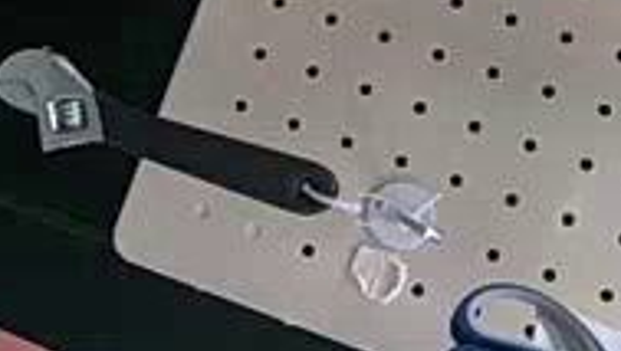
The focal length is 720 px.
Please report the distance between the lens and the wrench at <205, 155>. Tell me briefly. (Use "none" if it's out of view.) Maybe 28.1 cm.
